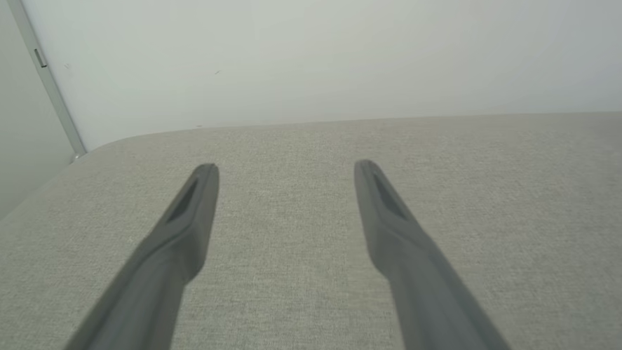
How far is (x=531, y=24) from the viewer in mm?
571

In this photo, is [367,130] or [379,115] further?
[379,115]

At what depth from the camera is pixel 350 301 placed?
0.786 ft

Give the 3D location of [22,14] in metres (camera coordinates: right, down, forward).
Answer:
(-0.545, -0.302, 0.602)

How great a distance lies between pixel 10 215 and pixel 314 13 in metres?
0.526

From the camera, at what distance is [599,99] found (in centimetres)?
63.2

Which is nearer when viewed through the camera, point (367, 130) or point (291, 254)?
point (291, 254)

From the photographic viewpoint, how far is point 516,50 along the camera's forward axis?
1.953ft

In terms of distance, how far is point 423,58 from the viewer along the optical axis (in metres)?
0.615

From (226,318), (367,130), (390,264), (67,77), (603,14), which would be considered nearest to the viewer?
(390,264)

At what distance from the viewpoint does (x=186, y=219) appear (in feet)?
0.280

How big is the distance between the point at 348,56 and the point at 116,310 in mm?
619

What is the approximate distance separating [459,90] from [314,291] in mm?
538

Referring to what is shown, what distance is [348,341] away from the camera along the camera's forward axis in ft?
0.720

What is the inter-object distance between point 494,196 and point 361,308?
0.169 metres

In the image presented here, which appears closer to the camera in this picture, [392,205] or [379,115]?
[392,205]

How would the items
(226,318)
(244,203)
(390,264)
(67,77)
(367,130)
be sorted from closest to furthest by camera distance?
(390,264)
(226,318)
(244,203)
(367,130)
(67,77)

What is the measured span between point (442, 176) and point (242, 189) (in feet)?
0.658

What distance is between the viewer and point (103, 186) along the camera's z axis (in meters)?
0.399

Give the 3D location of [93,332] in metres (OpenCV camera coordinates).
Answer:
(-0.038, 0.027, 0.060)

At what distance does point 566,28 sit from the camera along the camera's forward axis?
569mm

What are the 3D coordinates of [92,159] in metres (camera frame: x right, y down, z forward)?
(-0.313, -0.022, 0.485)

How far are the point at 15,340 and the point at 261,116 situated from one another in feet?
1.753
